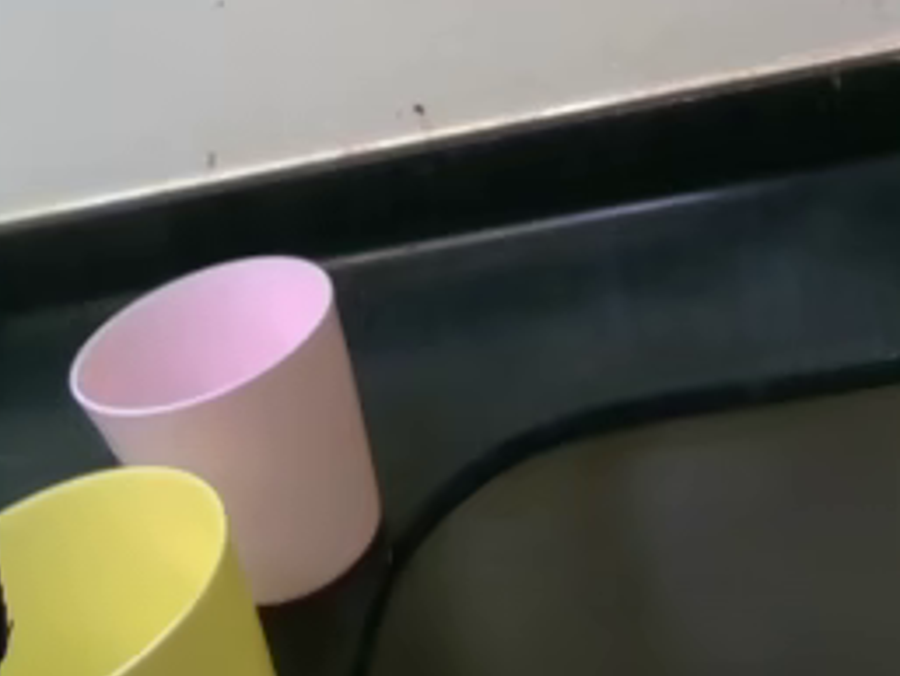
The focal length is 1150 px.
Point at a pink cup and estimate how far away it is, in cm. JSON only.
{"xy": [267, 408], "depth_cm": 30.6}
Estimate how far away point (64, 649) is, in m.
0.27
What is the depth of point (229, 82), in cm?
50.0
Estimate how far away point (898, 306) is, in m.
0.39
